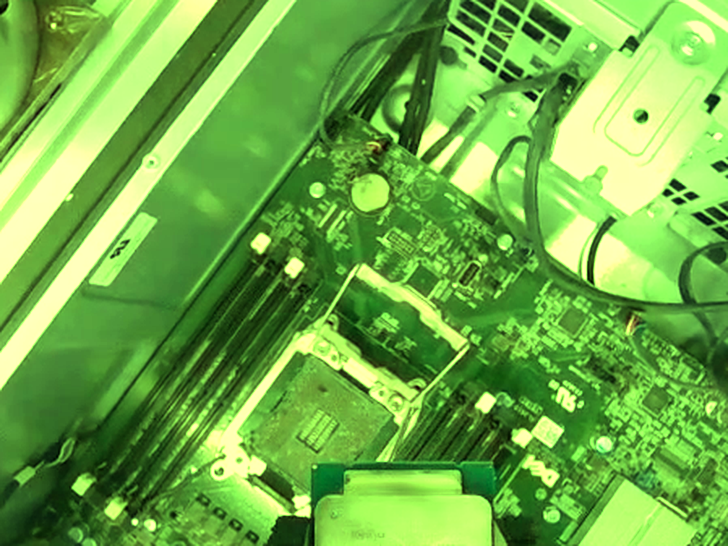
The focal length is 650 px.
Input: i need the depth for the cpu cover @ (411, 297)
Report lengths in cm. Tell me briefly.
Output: Maybe 33 cm.
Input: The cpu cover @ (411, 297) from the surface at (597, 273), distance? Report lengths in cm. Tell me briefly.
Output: About 10 cm, straight-line.
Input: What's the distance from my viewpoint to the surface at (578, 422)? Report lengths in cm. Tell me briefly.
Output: Approximately 32 cm.
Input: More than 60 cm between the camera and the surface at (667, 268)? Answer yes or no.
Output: No
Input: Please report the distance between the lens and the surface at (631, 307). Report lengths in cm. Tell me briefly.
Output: Close to 32 cm.
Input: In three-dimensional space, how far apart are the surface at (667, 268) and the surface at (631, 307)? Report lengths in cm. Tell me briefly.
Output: approx 4 cm
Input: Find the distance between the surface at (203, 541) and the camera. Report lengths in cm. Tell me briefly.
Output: Approximately 32 cm.
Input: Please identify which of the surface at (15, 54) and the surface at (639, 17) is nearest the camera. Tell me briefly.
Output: Closer: the surface at (639, 17)
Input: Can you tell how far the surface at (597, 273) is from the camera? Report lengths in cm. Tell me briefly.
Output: Roughly 34 cm.
